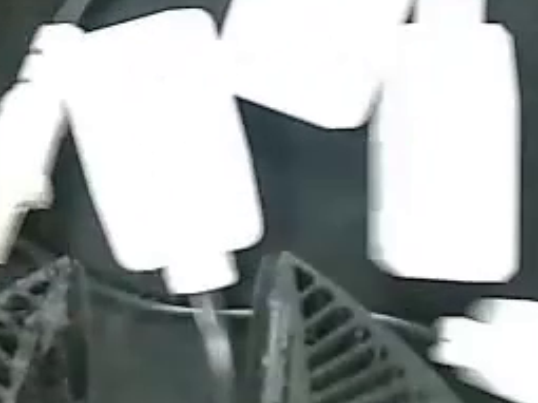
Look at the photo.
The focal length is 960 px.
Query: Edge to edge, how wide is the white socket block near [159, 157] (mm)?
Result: Approx. 32 millimetres.
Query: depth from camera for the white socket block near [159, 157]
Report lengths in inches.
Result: Approx. 7.4 inches.
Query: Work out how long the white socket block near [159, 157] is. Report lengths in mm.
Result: Approx. 55 millimetres.
